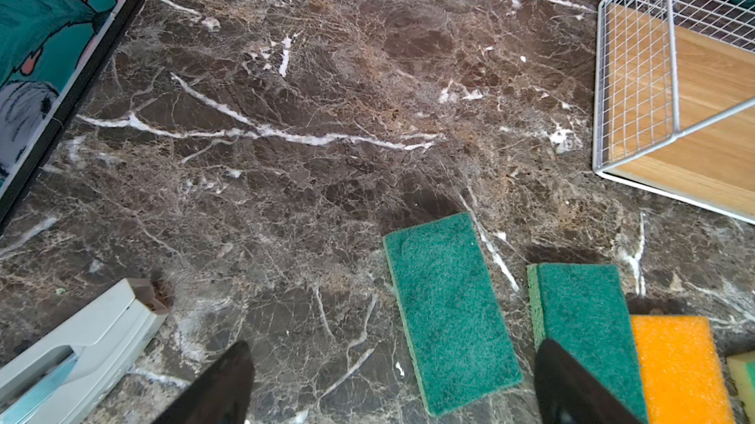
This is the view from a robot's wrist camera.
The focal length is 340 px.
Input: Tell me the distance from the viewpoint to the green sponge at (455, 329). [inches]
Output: About 9.4 inches
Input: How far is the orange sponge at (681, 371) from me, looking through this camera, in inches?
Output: About 9.9 inches
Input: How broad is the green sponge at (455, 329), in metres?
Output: About 0.071 metres
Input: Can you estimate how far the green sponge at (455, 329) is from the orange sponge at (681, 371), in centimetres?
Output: About 17.7 centimetres
